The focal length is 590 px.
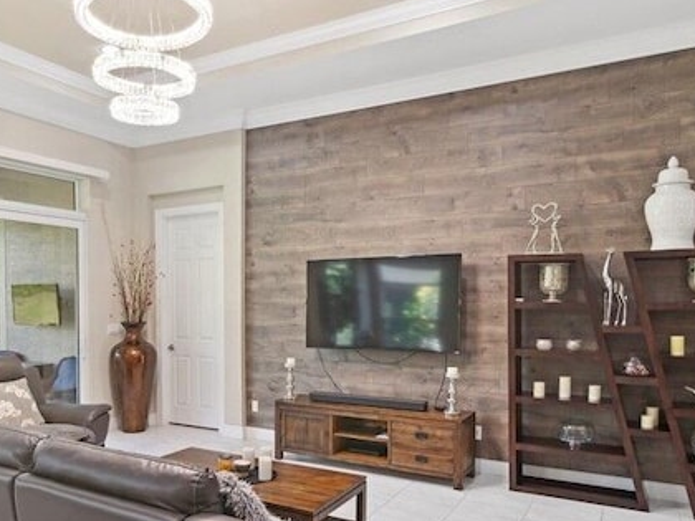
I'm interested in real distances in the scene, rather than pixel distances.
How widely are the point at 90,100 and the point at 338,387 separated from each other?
134 inches

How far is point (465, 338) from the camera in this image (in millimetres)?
4728

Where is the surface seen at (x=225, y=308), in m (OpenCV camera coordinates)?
(-1.19, 0.47, 5.65)

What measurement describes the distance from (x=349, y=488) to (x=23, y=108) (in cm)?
432

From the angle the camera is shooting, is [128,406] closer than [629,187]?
No

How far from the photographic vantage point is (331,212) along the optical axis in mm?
5279

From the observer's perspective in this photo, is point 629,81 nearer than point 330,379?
Yes

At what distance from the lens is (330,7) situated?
4.03 m

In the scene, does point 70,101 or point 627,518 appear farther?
point 70,101

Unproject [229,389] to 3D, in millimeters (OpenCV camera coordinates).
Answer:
(-1161, 1262, 5631)

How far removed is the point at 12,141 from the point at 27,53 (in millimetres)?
840

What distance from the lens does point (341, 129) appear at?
525 centimetres

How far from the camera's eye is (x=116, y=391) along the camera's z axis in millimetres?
5749

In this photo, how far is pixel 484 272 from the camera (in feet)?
15.4

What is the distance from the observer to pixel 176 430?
19.1 ft

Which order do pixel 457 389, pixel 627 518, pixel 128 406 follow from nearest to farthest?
pixel 627 518
pixel 457 389
pixel 128 406

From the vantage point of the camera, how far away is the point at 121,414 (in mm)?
5716

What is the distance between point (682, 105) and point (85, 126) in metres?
4.97

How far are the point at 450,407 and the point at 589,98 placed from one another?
96.2 inches

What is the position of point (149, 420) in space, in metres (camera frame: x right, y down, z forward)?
(-2.09, 1.70, 6.00)

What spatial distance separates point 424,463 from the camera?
4.36 metres

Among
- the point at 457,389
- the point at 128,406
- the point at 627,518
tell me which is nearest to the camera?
the point at 627,518

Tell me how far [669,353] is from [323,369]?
259 cm
